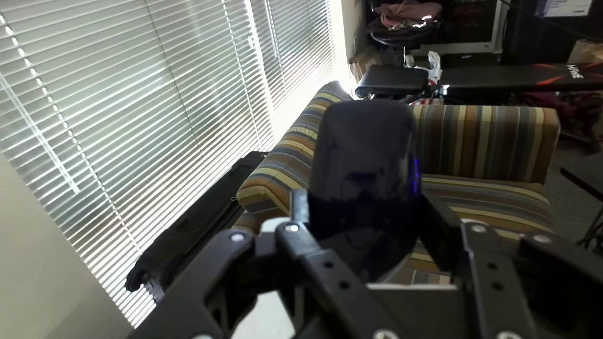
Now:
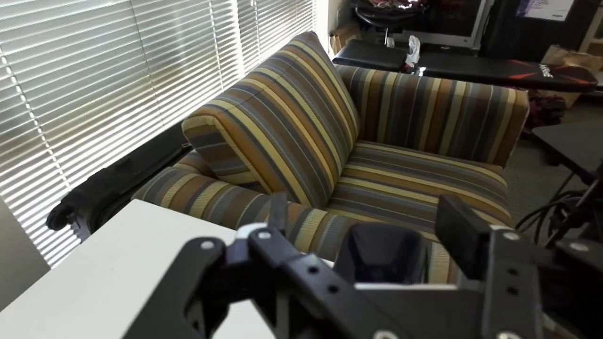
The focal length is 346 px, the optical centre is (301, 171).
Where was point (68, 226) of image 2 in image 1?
[142, 285]
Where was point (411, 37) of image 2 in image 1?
[430, 53]
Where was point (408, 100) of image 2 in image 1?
[436, 130]
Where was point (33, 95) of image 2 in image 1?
[107, 179]
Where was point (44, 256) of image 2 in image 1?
[127, 316]
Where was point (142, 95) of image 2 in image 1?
[191, 158]
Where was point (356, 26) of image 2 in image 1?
[374, 49]
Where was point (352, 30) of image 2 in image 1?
[370, 54]
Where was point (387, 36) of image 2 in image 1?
[405, 54]
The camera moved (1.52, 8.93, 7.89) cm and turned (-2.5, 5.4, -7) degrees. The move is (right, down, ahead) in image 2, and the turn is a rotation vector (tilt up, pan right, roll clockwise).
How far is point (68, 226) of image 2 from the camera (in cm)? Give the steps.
Match in image 1: (142, 285)
Lens distortion: small
With the camera's turn undone = (142, 285) rotated by (2.5, -5.4, 7) degrees = (90, 251)
Shift in y = 251 - 226 = 25 px
Pixels from centre = 251 - 171 = 80 px
Depth = (focal length * move down - pixels from centre * move ahead) / shift = (346 * 8.93 - 80 * 7.89) / 25 = (3089.78 - 631.2) / 25 = 2458.58 / 25 = 98.3 cm
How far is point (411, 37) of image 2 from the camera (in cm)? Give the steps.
Match in image 1: (430, 53)
Lens distortion: small
With the camera's turn undone = (430, 53) rotated by (2.5, -5.4, 7) degrees = (410, 54)
Shift in y = 54 - 37 = 17 px
Pixels from centre = 54 - 171 = -117 px
Depth = (focal length * move down - pixels from centre * move ahead) / shift = (346 * 8.93 - (-117) * 7.89) / 17 = (3089.78 - (-923.13)) / 17 = 4012.91 / 17 = 236.1 cm
